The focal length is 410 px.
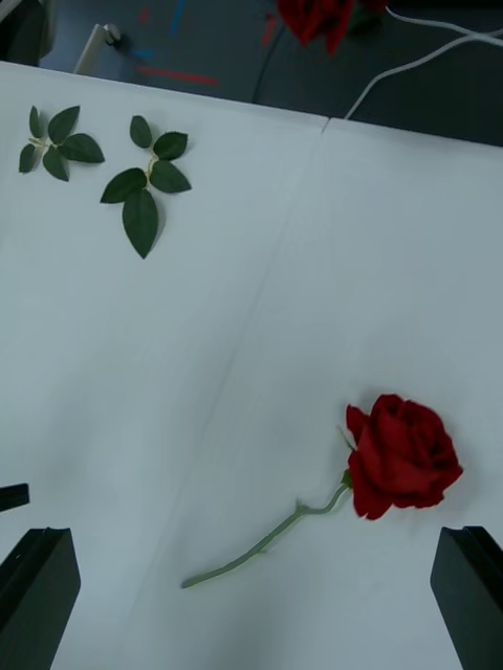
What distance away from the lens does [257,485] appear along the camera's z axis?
39.7 centimetres

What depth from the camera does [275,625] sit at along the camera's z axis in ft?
1.257

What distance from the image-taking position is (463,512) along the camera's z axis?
1.047 ft

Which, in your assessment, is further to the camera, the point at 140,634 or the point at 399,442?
the point at 140,634

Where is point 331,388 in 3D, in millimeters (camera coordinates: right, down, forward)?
(77, 47, 370)

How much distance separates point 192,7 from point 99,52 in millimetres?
430

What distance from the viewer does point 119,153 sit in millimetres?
499

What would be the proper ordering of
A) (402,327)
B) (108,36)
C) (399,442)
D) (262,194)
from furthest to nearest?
1. (108,36)
2. (262,194)
3. (402,327)
4. (399,442)

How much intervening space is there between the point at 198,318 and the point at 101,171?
9.49 inches

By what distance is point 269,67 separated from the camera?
125.6cm

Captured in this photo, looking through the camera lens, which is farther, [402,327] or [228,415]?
[228,415]

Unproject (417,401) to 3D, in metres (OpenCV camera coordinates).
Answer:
(0.141, 0.054, 0.338)

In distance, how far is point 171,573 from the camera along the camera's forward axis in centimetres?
43.8

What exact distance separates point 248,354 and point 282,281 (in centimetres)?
7.9

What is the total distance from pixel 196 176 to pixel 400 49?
98.3cm

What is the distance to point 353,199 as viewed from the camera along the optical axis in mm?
370

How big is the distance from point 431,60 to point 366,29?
0.698 feet

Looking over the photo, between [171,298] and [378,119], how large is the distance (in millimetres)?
954

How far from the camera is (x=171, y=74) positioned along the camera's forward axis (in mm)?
1425

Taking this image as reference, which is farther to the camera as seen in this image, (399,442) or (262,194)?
(262,194)

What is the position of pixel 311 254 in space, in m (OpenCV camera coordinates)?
(0.061, -0.076, 0.385)

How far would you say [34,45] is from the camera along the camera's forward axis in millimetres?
1068

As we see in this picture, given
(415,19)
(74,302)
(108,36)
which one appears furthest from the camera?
(108,36)
